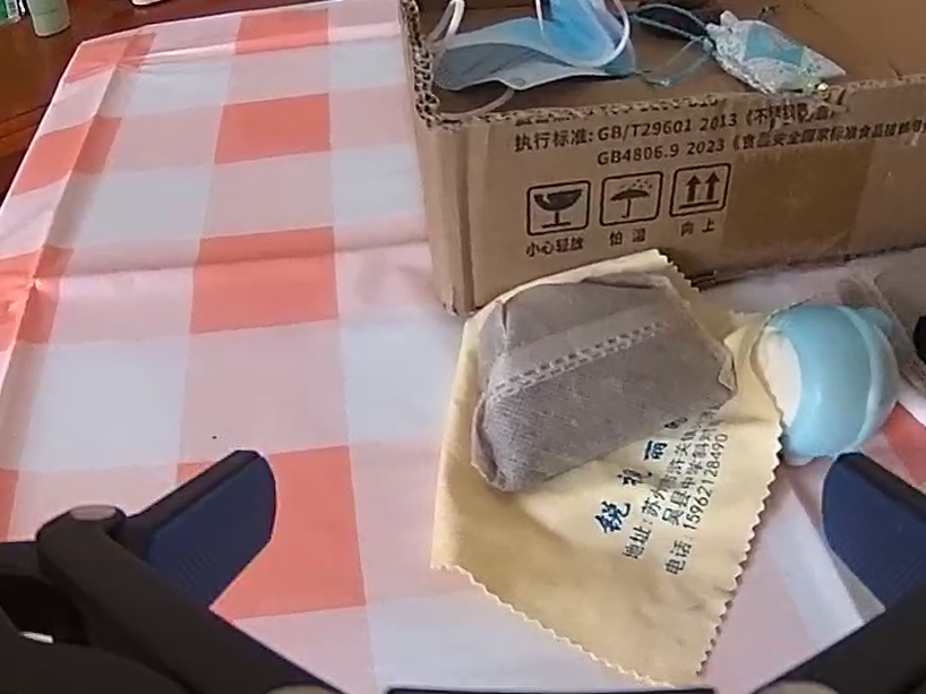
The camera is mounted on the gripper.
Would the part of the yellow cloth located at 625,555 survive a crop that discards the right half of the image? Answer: no
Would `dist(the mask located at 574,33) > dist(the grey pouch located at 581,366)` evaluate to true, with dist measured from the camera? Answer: yes
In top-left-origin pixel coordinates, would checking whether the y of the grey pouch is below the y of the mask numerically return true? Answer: no
